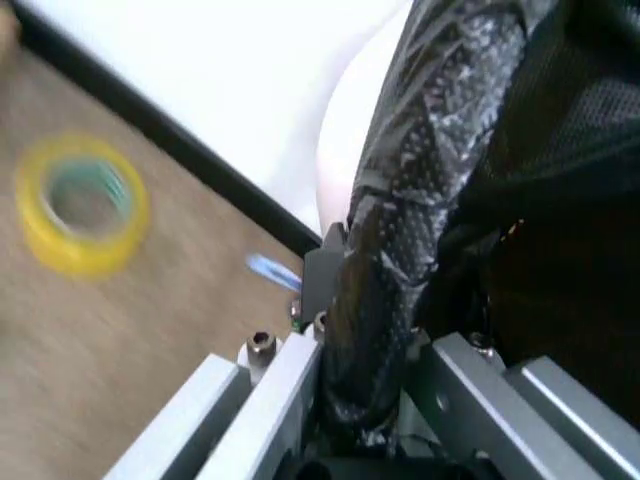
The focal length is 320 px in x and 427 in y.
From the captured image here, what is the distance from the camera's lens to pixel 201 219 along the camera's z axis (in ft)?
1.645

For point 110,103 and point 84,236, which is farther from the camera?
point 110,103

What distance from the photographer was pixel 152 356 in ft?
1.278

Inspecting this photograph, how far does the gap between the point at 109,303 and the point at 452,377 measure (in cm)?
41.5

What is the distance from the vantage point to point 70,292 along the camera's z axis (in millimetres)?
363

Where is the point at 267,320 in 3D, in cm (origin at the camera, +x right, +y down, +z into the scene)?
(-7.8, 9.2, 50.4)

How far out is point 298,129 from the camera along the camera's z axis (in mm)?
453

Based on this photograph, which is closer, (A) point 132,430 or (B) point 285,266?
(A) point 132,430

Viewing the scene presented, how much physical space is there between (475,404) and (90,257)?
0.403 m

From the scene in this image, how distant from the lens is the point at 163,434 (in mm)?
65

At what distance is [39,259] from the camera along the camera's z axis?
356mm

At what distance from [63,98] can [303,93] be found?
329 mm

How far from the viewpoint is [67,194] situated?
1.245 ft

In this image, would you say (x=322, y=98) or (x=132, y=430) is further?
(x=322, y=98)

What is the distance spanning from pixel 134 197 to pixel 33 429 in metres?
0.208

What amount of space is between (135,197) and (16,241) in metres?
0.121

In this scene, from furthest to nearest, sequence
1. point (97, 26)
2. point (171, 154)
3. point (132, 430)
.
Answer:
point (171, 154) > point (97, 26) > point (132, 430)

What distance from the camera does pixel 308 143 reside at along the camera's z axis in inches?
18.32

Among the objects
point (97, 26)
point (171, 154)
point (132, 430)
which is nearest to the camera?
point (132, 430)

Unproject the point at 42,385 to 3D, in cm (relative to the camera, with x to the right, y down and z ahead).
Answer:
(-27.5, 10.8, 32.1)

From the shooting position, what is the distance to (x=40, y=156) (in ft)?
1.237

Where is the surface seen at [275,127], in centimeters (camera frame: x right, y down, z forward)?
(-6.0, -12.0, 45.6)

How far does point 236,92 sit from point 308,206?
0.571 ft
